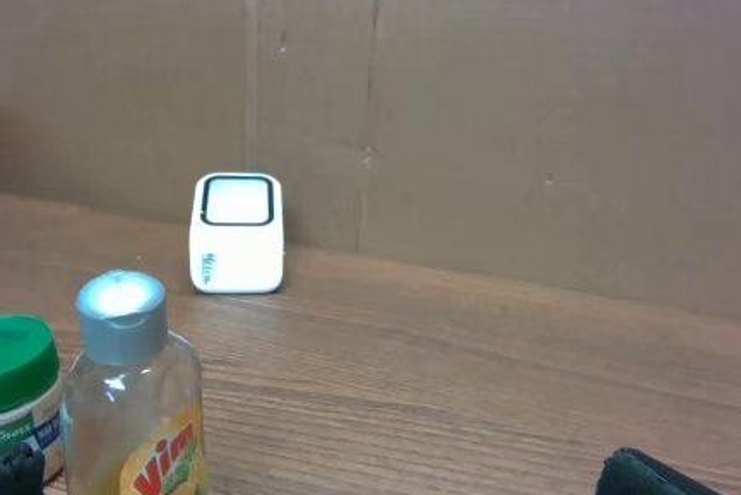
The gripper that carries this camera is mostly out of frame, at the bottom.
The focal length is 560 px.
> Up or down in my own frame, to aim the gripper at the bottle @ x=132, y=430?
You'd move down.
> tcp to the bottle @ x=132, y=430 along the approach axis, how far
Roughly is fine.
I'd say 4 inches.
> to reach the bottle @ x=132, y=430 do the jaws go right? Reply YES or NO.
NO
